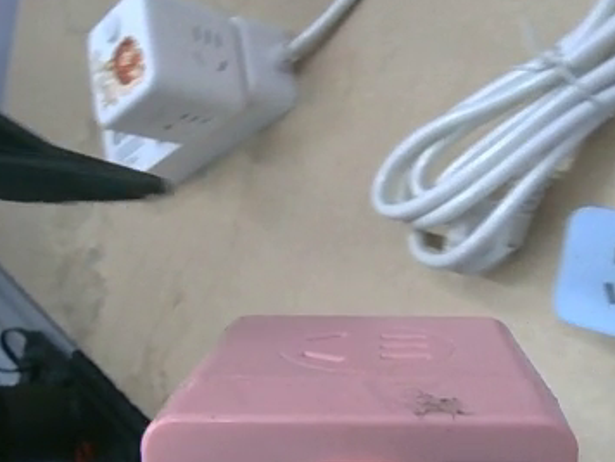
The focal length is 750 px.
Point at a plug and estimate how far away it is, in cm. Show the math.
Pixel: (190, 71)
Opposite edges: (89, 61), (274, 120)
Apparent size = sqrt((274 - 89)**2 + (120 - 61)**2) = 194 px
Actual size ~ 10.0 cm
Depth = focal length * actual size / apparent size = 750 * 10.0 / 194 = 38.7 cm
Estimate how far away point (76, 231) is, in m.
0.599
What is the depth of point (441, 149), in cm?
31.3
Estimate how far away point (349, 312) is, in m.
0.395
